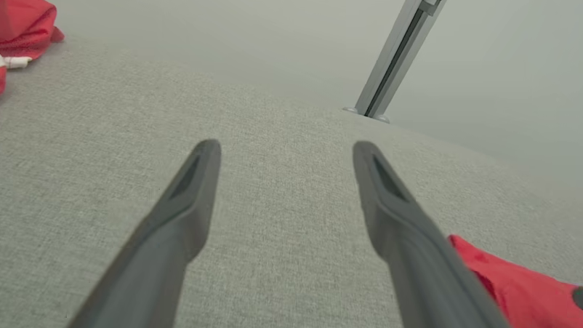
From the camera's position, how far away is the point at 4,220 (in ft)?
0.648

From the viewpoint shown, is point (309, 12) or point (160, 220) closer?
point (160, 220)

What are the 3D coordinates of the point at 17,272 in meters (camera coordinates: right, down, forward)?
(-0.134, 0.053, 0.180)

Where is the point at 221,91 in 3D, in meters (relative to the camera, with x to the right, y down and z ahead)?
(-0.077, -0.080, 0.389)

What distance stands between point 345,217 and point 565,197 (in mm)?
355

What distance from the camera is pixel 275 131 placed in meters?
0.346

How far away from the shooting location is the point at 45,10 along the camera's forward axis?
1.111 ft

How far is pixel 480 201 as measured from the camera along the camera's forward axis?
0.357 metres

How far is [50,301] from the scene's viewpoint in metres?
0.175

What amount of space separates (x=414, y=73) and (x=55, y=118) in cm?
64.7

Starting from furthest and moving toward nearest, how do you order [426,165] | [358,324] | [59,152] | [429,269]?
[426,165] > [59,152] > [358,324] > [429,269]

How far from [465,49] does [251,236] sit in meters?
0.648

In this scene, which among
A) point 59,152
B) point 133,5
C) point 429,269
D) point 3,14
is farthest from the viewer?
point 133,5

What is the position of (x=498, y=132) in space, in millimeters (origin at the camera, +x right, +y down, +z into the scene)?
(469, -72, 793)

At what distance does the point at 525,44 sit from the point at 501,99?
0.398ft

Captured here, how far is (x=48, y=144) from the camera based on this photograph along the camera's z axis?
0.247 meters

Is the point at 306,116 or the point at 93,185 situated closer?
the point at 93,185

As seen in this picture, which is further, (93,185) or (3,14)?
(3,14)

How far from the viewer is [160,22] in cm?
65.7

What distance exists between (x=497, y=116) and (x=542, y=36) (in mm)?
185

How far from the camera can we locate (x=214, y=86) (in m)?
0.398

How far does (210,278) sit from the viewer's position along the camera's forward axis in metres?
0.206

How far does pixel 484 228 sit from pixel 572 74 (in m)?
0.616
